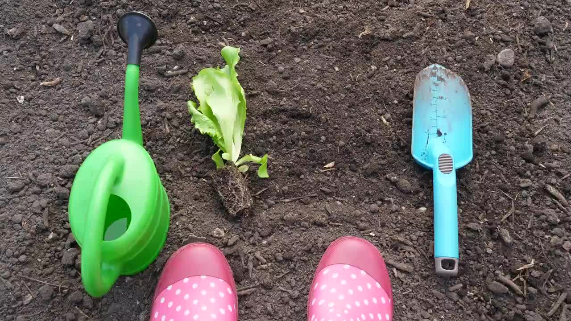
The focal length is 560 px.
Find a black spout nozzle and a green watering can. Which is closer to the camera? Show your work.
Black spout nozzle: at (136, 34), depth ~ 81.3 cm
Green watering can: at (121, 188), depth ~ 73.2 cm
Comparison: 73.2 < 81.3
Closer: green watering can
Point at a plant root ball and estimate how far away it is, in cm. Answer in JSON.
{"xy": [233, 190], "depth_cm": 85.3}
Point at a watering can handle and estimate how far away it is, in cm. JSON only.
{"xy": [95, 233], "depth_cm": 64.5}
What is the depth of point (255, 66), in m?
0.967
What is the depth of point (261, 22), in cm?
99.4
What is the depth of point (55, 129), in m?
0.921
